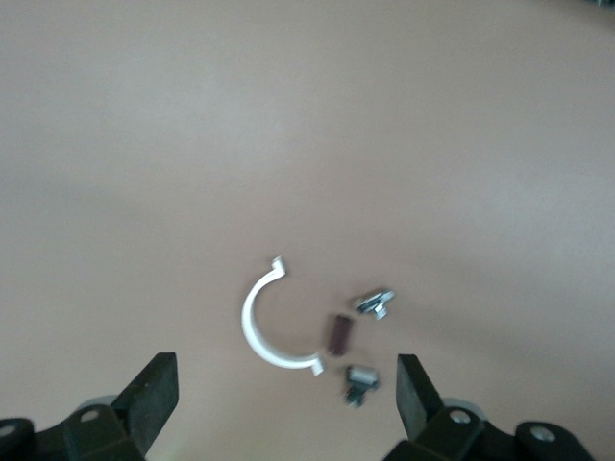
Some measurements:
Let me know the depth of the spot at pixel (539, 319). Give it in millimeters. Roughly is fine. 590mm.
Let me know the depth of the spot at pixel (511, 181). Give it in millimeters. Roughly is fine. 561mm.
Let me know the depth of the spot at pixel (36, 422). Give it in millimeters. Roughly is fine. 656mm.
Let me know the depth of the spot at pixel (465, 96). Give it in millimeters. Roughly is fine. 546mm.
Let me know the depth of the spot at pixel (170, 300). Give it in millimeters. Roughly is fine. 612mm.
Let me know the depth of the spot at pixel (188, 84). Give it in millimeters. Roughly is fine. 562mm.
Work out how far the spot at pixel (571, 92) is from the camera's viewpoint. Give it in millimeters. Roughly is fine. The spot at pixel (571, 92) sits about 539mm away.
Next, the distance between the spot at pixel (571, 92) and the spot at pixel (188, 84). Give it in millimeters. Roughly is fine. Close to 566mm.
